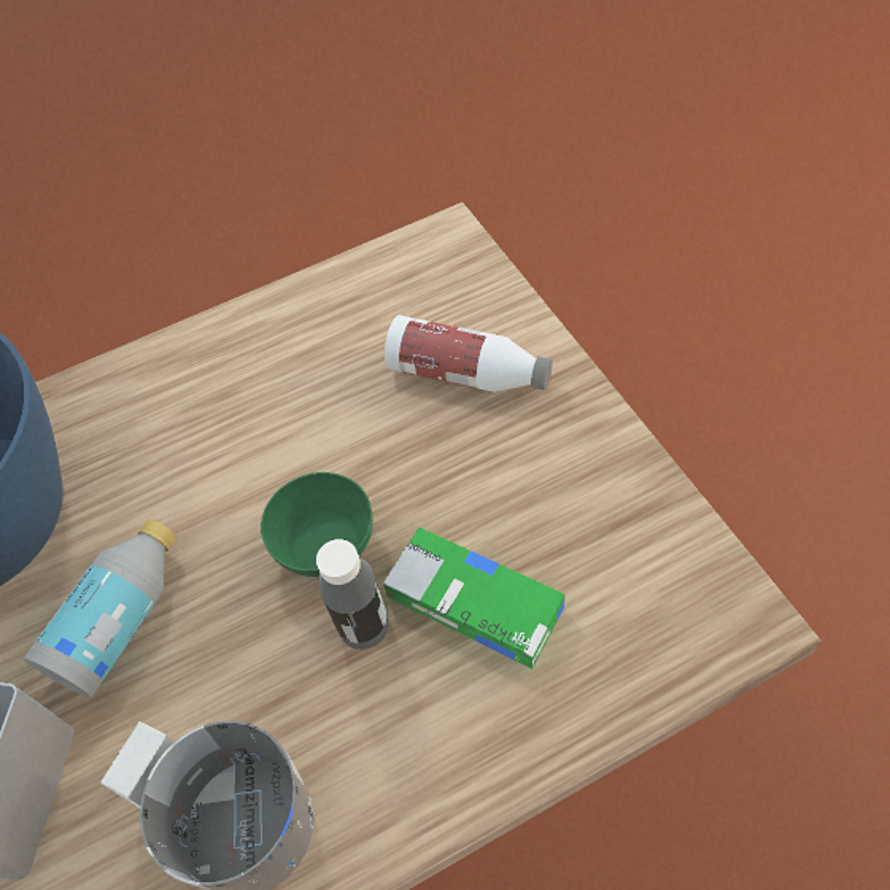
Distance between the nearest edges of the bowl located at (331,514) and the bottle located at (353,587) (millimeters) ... 15 mm
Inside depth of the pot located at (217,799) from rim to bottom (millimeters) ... 81 mm
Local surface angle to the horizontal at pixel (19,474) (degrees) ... 82 degrees
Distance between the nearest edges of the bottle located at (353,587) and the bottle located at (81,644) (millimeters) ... 148 mm
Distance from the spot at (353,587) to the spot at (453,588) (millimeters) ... 104 mm
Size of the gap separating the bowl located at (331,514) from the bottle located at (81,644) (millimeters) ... 80 mm
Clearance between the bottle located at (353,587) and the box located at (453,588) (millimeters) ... 9 mm
